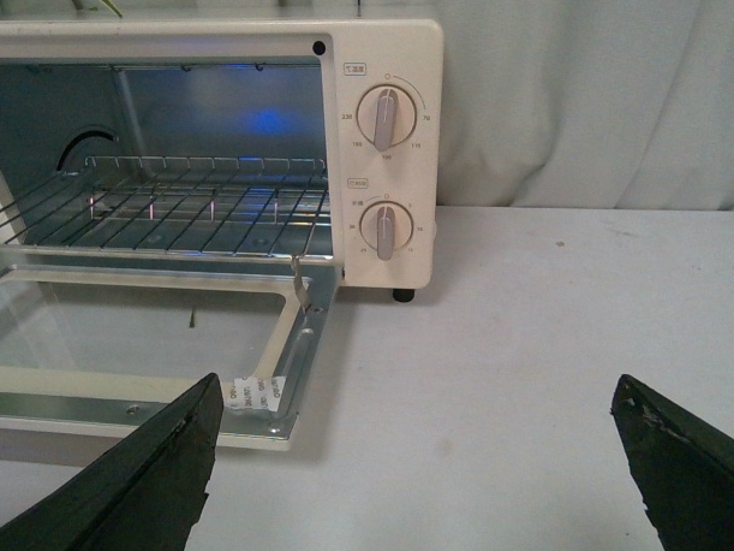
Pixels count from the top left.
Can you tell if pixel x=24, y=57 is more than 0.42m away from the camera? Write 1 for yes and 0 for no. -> 0
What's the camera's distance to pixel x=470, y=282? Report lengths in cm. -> roughly 42.0cm
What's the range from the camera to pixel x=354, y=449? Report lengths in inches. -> roughly 10.6in
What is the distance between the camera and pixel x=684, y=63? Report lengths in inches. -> roughly 17.4in
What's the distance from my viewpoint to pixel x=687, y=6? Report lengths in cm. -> roughly 41.5cm
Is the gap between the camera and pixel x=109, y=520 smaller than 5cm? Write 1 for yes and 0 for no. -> 0
